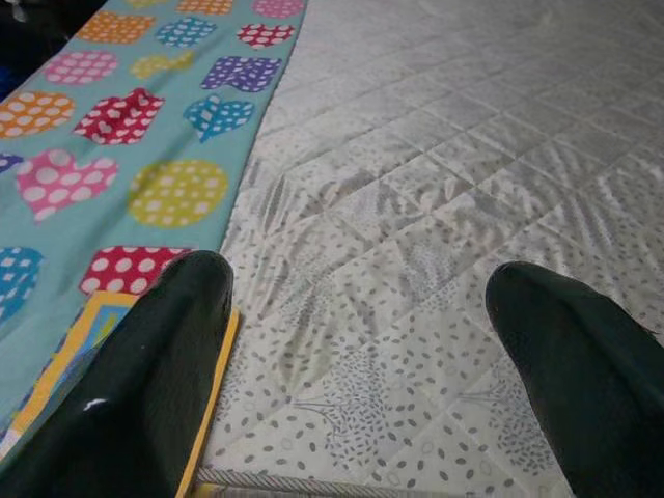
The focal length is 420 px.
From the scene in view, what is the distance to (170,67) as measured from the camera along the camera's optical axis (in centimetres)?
80.7

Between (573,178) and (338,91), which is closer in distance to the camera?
(573,178)

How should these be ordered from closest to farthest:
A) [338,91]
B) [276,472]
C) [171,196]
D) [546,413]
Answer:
1. [546,413]
2. [276,472]
3. [171,196]
4. [338,91]

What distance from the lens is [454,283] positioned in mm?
498

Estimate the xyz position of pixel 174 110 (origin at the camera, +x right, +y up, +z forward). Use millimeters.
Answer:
(-273, 239, 713)

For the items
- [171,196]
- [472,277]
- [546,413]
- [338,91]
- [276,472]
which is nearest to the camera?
[546,413]

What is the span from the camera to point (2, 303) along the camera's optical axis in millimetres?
463

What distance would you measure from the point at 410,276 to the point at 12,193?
0.550m

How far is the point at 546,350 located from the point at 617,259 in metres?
0.545

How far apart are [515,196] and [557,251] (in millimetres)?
107

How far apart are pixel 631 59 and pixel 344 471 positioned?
103.4cm

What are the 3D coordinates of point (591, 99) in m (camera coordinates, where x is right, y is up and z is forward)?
(0.485, 0.288, 0.792)

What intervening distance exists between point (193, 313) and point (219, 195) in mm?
534

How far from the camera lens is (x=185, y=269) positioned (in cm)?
8.8

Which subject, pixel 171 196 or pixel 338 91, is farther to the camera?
pixel 338 91

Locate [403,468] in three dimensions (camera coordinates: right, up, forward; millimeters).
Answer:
(59, -190, 367)

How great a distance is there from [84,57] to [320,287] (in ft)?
2.375

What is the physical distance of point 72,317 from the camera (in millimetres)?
446

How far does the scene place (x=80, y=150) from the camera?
639mm

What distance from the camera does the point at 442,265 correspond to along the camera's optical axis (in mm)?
518

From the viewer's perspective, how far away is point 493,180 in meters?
0.624

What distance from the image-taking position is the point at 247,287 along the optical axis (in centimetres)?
49.3

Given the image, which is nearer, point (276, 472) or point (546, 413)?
point (546, 413)
